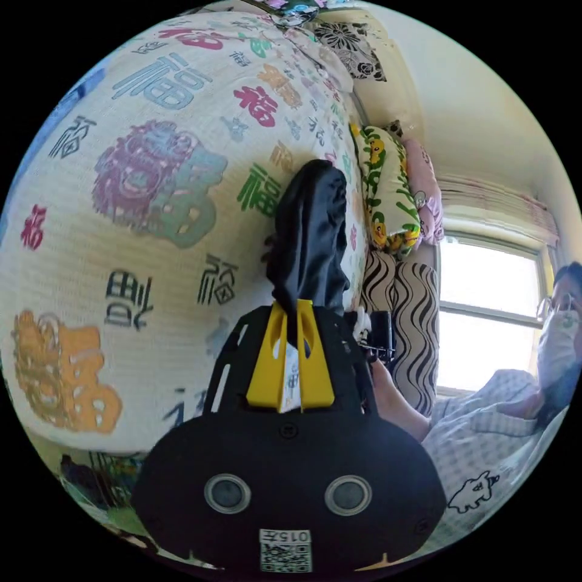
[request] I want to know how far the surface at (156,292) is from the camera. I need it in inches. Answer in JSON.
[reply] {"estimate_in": 5.2}
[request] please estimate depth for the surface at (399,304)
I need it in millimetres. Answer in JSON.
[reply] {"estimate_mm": 827}
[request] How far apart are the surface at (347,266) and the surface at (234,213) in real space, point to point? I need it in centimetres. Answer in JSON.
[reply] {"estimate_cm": 49.4}
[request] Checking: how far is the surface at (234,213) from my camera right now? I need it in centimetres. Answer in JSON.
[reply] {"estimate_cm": 19.3}
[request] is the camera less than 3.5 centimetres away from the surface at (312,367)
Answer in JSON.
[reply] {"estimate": false}
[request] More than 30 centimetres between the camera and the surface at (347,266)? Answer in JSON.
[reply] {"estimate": true}
